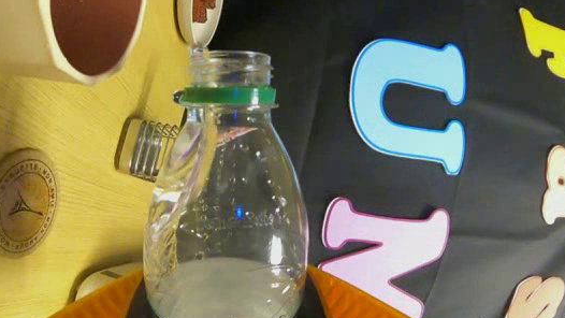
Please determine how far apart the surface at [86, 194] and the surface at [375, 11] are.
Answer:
76 cm
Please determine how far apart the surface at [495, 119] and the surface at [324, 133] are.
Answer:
45 cm
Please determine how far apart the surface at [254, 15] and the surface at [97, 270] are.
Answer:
67 cm
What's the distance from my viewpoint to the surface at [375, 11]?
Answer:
76 cm
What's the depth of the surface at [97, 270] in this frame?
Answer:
37 cm
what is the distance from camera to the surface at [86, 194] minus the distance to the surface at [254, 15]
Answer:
-40 cm
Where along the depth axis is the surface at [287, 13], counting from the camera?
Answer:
73 cm
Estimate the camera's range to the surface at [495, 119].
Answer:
75 cm
